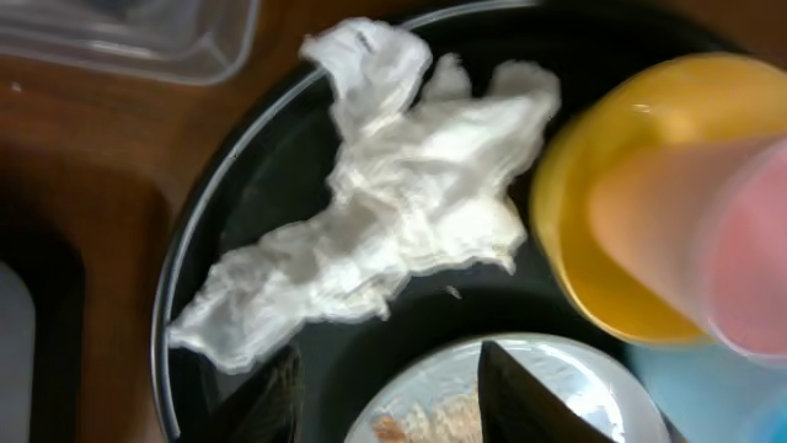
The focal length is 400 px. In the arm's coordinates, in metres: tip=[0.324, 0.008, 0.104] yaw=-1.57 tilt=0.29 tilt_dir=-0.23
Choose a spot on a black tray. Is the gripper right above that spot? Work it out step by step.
Black tray: pixel (597, 38)
Spot straight below the gripper: (379, 257)
Offset right in the picture: about 0.105 m
Offset up in the picture: about 0.106 m
Picture right, in the arm's axes = (cos(yaw), sin(yaw)) = (cos(-1.57), sin(-1.57)) = (0.001, -1.000)
Picture up, in the arm's axes = (-sin(yaw), cos(yaw)) = (1.000, 0.001)
Move = offset right * picture right + offset up * picture up = 0.105 * (0.001, -1.000) + 0.106 * (1.000, 0.001) = (0.106, -0.105) m
Goal = tip + move = (0.324, 0.008) + (0.106, -0.105) = (0.430, -0.097) m
Distance to move = sqrt(0.106^2 + (-0.105)^2) = 0.149 m
Lined up (within 0.02 m)? 0.149 >= 0.02, so no
